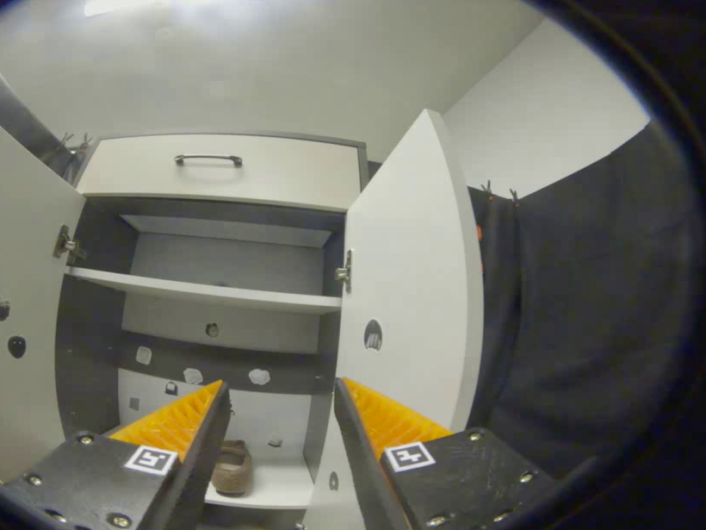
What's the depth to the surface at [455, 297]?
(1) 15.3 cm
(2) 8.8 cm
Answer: 1
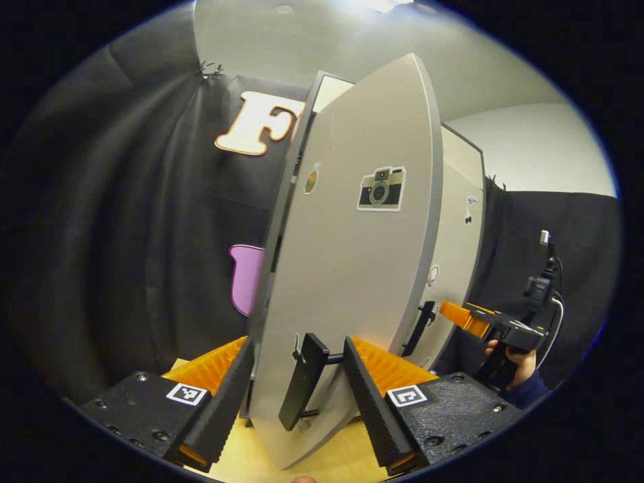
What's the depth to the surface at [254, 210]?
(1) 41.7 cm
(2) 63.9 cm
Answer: 2
